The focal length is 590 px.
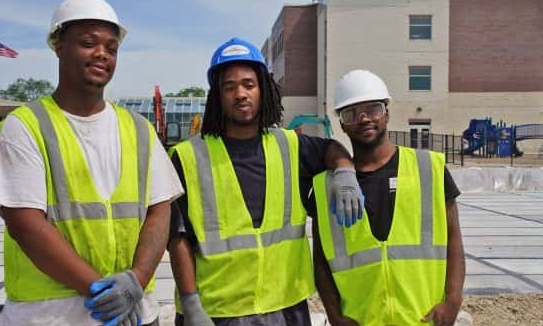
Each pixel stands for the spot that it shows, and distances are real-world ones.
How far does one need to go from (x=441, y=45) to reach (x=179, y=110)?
18.8m

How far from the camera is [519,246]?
335 inches

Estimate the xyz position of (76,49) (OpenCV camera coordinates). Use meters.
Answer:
(-0.73, -0.42, 2.24)

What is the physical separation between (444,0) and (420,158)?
3453 centimetres

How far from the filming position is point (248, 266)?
8.51ft

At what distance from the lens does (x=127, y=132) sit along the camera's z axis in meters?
2.33

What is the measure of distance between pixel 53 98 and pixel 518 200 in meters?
14.4

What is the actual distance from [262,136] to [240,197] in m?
0.34

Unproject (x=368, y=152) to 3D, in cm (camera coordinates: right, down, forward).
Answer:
(46, -5, 283)

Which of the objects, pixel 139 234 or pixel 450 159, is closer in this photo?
pixel 139 234

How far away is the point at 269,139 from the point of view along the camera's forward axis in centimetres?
278

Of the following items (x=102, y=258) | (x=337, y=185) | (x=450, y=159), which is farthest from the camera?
(x=450, y=159)

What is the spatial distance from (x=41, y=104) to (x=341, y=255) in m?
1.45

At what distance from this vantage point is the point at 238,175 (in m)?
2.65

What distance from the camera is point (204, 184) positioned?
2.62m

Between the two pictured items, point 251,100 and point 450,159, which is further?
point 450,159

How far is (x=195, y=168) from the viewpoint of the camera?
2.64m

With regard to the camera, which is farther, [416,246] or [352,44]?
[352,44]

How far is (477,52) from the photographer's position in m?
36.3

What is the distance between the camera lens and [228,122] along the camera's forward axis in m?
2.75

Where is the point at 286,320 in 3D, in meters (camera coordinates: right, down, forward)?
(0.07, 0.71, 2.69)

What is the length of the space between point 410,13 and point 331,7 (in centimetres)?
464

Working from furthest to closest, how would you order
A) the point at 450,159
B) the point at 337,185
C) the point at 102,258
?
1. the point at 450,159
2. the point at 337,185
3. the point at 102,258
